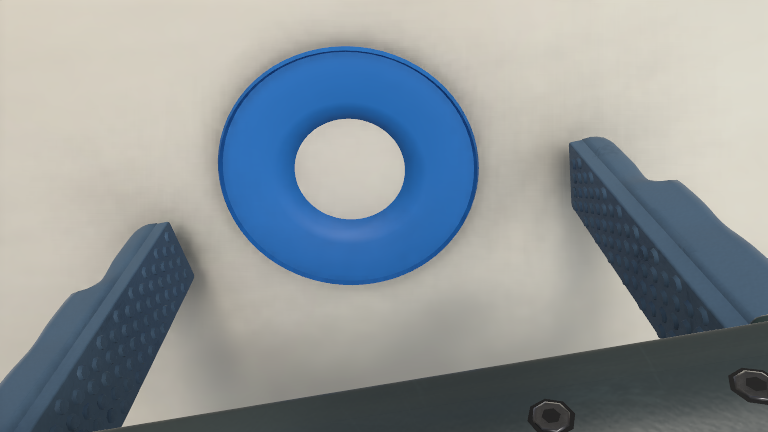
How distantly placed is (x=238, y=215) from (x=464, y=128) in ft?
0.224

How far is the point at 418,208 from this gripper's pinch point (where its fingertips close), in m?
0.014

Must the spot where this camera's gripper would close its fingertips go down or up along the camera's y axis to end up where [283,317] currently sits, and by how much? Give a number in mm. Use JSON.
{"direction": "down", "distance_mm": 35}

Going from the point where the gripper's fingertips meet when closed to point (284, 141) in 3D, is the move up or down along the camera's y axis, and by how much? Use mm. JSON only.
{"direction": "up", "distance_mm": 19}

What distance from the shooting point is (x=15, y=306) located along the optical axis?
177 mm

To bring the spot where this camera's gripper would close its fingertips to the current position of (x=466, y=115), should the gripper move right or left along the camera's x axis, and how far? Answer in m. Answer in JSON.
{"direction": "right", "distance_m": 0.026}

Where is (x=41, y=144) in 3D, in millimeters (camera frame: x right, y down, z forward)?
(-94, -20, 150)

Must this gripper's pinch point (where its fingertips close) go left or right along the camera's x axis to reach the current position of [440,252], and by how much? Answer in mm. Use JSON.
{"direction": "right", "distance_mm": 22}

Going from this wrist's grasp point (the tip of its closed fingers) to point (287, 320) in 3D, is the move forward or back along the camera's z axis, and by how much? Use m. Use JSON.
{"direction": "forward", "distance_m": 0.029}

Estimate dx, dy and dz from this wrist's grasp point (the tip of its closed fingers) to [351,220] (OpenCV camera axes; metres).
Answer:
(-0.006, 0.002, 0.010)

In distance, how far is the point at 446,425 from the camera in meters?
0.059

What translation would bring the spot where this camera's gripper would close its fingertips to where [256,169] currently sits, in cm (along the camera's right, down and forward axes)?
(-3.1, -1.2, -0.3)

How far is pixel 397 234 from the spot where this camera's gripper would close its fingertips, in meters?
0.013

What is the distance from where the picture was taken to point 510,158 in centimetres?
15.4

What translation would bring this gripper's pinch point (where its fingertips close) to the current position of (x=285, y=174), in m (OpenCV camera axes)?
(-0.024, -0.011, 0.000)

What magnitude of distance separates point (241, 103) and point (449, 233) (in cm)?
6.9

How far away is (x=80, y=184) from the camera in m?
0.156

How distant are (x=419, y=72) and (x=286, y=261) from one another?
0.069 m

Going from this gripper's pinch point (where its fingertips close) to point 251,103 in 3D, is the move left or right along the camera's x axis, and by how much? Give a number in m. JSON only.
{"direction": "left", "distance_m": 0.030}

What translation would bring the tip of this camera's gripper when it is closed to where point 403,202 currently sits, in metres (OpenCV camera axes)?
(0.010, -0.003, 0.005)
